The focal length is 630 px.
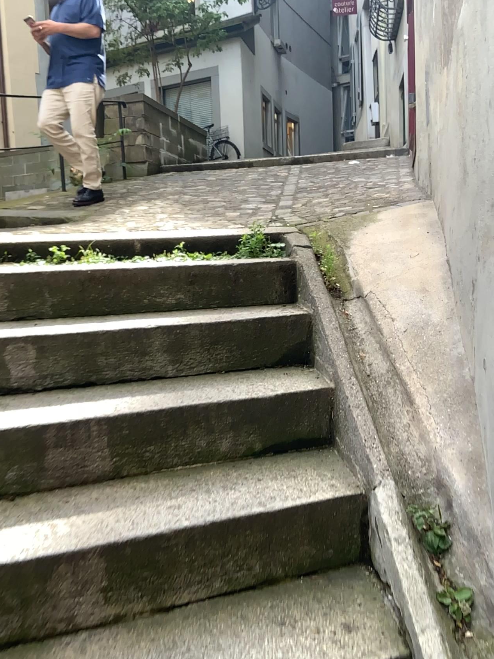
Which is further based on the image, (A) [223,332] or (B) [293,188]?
(B) [293,188]

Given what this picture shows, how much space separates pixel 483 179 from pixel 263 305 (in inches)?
42.8

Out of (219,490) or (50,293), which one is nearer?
(219,490)

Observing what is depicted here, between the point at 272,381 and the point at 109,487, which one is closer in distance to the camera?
the point at 109,487

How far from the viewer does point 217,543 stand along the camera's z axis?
55.9 inches

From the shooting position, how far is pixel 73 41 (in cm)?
424

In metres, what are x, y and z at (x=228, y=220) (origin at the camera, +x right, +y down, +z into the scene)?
(-0.09, -0.57, 3.26)

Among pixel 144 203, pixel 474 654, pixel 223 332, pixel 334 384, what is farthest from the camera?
pixel 144 203

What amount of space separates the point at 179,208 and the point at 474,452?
2640 millimetres

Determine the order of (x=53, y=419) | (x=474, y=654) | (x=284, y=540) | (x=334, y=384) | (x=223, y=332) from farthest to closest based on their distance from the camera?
1. (x=223, y=332)
2. (x=334, y=384)
3. (x=53, y=419)
4. (x=284, y=540)
5. (x=474, y=654)

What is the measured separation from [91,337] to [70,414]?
1.23 feet

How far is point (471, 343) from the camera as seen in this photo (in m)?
1.69

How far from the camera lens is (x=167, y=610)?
1359mm

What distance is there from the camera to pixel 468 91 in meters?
1.38

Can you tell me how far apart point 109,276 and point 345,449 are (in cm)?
105

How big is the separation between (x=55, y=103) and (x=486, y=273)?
3798mm

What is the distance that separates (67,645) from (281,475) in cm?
64

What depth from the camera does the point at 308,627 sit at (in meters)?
1.28

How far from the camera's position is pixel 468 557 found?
133 centimetres

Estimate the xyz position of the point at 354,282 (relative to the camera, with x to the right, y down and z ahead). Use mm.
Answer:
(388, -170, 2263)

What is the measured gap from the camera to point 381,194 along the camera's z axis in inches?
136

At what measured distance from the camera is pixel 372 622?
1302mm

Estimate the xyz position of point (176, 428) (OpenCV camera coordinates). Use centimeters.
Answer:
(-19, 27, 170)
